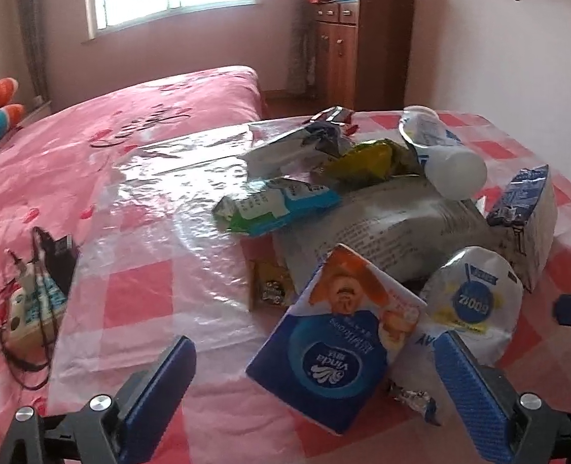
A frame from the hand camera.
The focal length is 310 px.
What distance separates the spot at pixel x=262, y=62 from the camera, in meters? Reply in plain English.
2.31 meters from the camera.
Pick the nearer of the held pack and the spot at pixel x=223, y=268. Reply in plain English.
I don't see any held pack in this image.
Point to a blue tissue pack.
x=333, y=346
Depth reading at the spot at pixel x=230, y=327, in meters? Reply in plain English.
That's 0.18 meters.
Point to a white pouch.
x=471, y=305
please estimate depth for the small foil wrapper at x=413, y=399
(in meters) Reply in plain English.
Roughly 0.12 meters.
